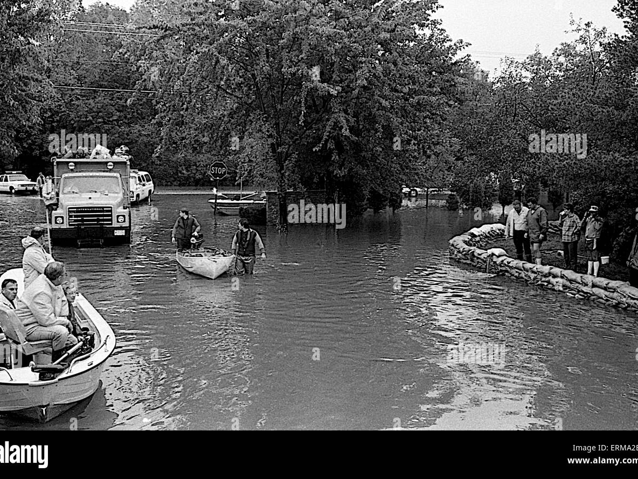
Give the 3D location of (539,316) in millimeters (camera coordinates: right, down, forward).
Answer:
(4197, 1471, 14551)

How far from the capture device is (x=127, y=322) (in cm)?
1370

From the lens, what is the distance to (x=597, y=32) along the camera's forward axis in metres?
32.1

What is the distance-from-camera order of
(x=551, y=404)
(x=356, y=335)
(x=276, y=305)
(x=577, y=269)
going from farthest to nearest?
(x=577, y=269)
(x=276, y=305)
(x=356, y=335)
(x=551, y=404)

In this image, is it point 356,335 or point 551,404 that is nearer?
point 551,404

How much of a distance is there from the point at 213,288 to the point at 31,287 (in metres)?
7.98

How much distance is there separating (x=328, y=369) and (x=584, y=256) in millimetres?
12076

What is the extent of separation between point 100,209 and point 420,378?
15783mm

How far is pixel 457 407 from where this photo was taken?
9.15 m

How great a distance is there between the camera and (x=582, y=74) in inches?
1215

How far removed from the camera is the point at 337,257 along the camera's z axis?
2283 cm

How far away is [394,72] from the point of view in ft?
92.2

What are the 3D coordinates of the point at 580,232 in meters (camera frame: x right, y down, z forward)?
(6.10, -0.17, 17.88)

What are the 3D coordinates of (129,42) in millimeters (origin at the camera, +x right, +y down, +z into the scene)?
(-8810, -9136, 35538)

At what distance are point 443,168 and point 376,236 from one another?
13.0m

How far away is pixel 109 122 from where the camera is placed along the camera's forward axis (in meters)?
61.4

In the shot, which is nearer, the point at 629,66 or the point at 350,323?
the point at 350,323

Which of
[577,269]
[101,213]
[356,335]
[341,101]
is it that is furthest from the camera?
[341,101]

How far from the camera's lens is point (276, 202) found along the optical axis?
3148 centimetres

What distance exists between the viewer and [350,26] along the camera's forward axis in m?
28.3

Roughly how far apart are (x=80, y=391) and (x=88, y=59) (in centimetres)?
6211

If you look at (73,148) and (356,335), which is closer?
(356,335)
